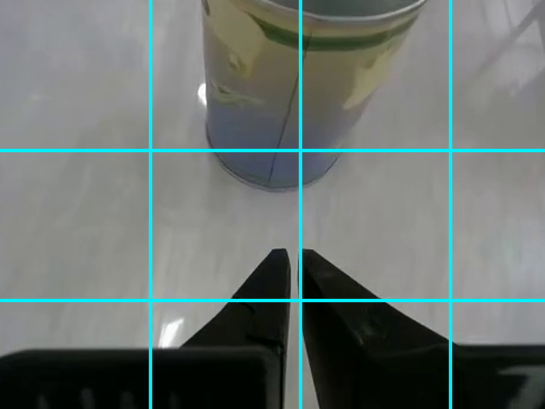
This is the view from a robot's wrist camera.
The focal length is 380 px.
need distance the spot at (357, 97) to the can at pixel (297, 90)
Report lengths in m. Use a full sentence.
Going straight from the spot at (357, 97) to the can at pixel (297, 90) covers 0.023 metres.
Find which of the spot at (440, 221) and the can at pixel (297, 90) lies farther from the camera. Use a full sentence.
For the spot at (440, 221) versus the can at pixel (297, 90), the deeper object is the spot at (440, 221).
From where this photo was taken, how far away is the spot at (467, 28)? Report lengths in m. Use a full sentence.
The estimated depth of the spot at (467, 28) from the camera is 0.234 metres.
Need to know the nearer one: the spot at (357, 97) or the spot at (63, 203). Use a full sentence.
Of the spot at (357, 97) and the spot at (63, 203), nearest the camera position is the spot at (357, 97).
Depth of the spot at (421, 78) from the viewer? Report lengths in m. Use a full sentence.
Relative to the camera, the spot at (421, 78) sits at a depth of 0.215 metres.
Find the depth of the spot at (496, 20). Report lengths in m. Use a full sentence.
The image puts the spot at (496, 20) at a depth of 0.240 metres.
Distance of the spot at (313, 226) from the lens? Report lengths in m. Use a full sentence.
From the viewpoint of this photo, the spot at (313, 226) is 0.174 metres away.
